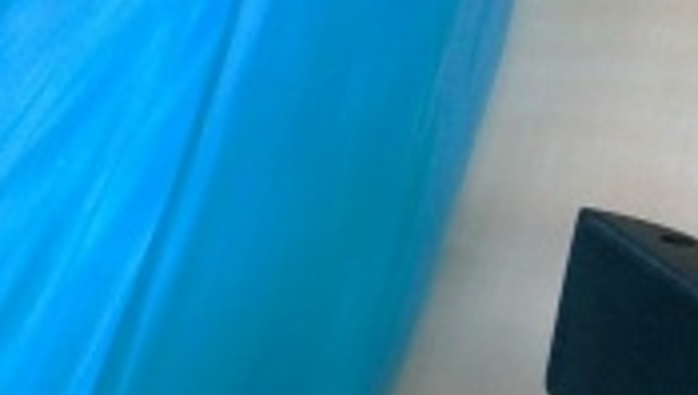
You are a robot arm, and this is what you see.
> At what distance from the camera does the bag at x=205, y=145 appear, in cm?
18.2 cm
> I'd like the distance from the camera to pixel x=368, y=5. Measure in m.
0.194 m
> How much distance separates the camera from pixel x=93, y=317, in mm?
166 mm
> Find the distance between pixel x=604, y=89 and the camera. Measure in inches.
6.9 in
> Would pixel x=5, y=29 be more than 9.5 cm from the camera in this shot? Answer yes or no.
Yes
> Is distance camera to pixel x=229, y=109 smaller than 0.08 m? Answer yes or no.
No
